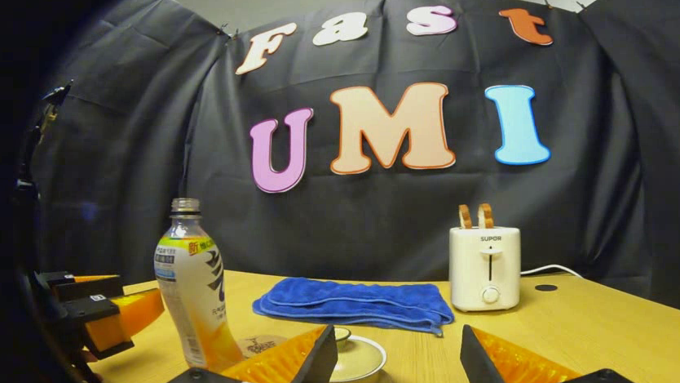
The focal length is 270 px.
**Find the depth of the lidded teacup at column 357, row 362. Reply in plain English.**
The lidded teacup at column 357, row 362 lies at roughly 18.0 cm from the camera.

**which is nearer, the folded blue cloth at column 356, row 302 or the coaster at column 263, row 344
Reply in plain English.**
Of the folded blue cloth at column 356, row 302 and the coaster at column 263, row 344, nearest the camera position is the coaster.

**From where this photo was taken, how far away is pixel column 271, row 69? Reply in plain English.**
The camera's distance to pixel column 271, row 69 comes out to 112.0 cm.

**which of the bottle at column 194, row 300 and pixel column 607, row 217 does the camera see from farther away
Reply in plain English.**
Of the two, the bottle at column 194, row 300 and pixel column 607, row 217, the farther is pixel column 607, row 217.

